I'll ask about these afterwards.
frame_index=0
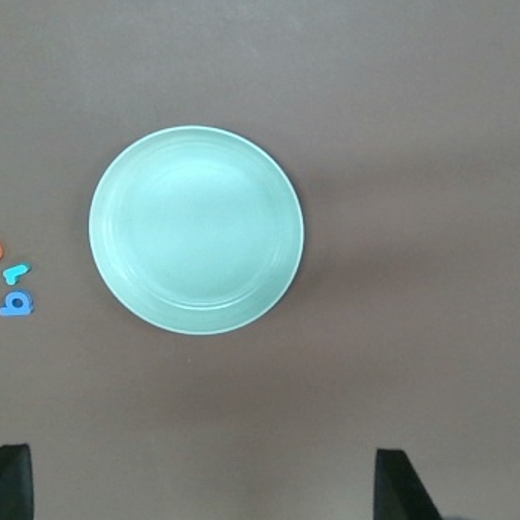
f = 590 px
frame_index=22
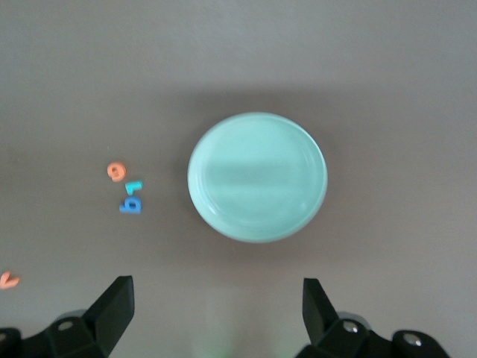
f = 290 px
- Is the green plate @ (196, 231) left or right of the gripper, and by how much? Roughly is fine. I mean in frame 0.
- Left: 34 mm
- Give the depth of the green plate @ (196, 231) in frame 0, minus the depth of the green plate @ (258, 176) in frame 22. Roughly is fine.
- 124 mm
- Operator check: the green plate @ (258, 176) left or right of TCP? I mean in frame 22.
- Right
